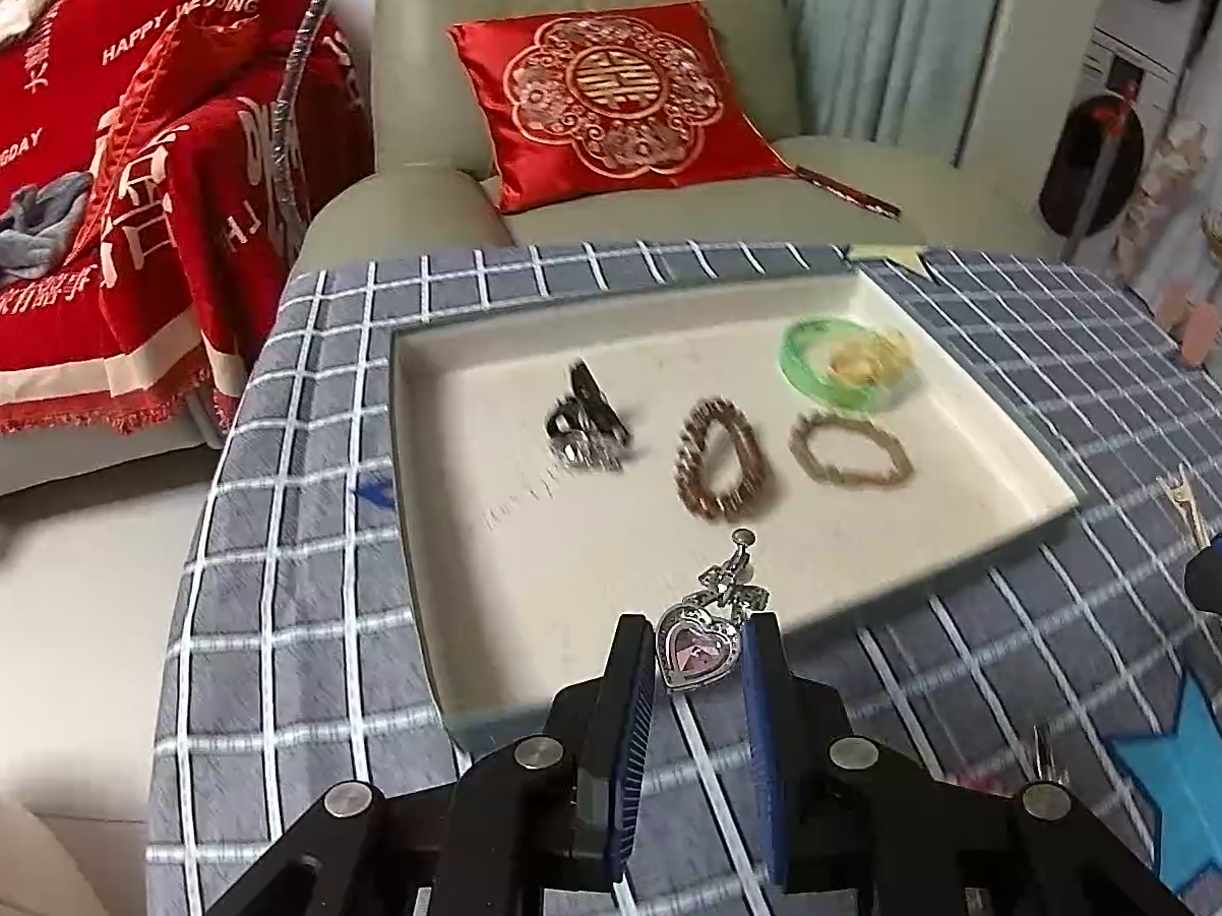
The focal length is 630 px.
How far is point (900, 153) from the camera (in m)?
0.906
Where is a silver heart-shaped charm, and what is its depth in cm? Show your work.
Pixel: (700, 646)
Edge pixels: (691, 603), (705, 684)
Apparent span = sqrt((705 - 691)^2 + (684 - 603)^2) = 82 px
Actual span ≈ 1.8 cm
Distance from the camera = focal length * actual span / apparent span = 630 * 1.8 / 82 = 13.8 cm
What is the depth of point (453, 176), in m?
0.740
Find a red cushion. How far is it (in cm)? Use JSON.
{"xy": [593, 100], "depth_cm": 73.2}
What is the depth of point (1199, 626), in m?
0.253
